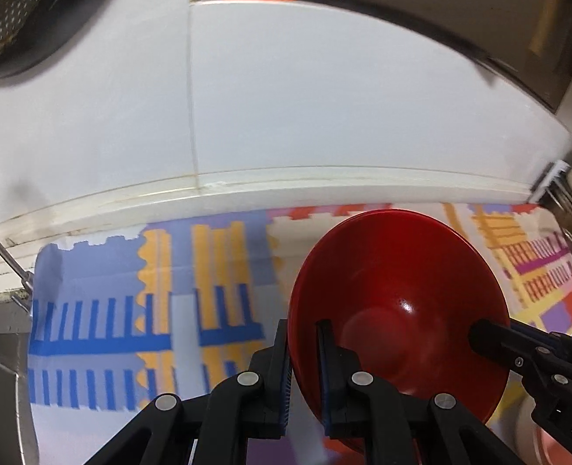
Tell me the distance from the viewpoint to the red bowl at x=400, y=308. A rough figure will do. -> The red bowl at x=400, y=308 is at a depth of 14 cm.
Say whether the colourful patterned mat at x=133, y=312 is located less than 40 cm from the camera that shot this. Yes or no? -> yes
Straight-line distance, the white tiled wall at x=308, y=93 to the colourful patterned mat at x=133, y=312? A rough figure will do. -> The vector from the white tiled wall at x=308, y=93 to the colourful patterned mat at x=133, y=312 has a length of 27 cm.
Identify the one closer to the camera: pixel x=456, y=198 or the white tiled wall at x=308, y=93. -> Comparing pixel x=456, y=198 and the white tiled wall at x=308, y=93, the smaller distance from the camera belongs to the white tiled wall at x=308, y=93.
So how far away from us is pixel x=138, y=401 in this picture? A rough figure will do. -> Measured from the camera, pixel x=138, y=401 is 17 cm away.
How far does pixel x=219, y=338 lie from the point of view of this shot? A rough figure will do. -> Along the camera's viewing axis, pixel x=219, y=338 is 22 cm out.
pixel x=215, y=352 vs pixel x=384, y=329, which is further away -> Depth comparison of pixel x=215, y=352 and pixel x=384, y=329: the farther is pixel x=215, y=352.
distance from camera to pixel x=225, y=332? A rough figure will do. -> Looking through the camera, pixel x=225, y=332 is about 23 cm away.
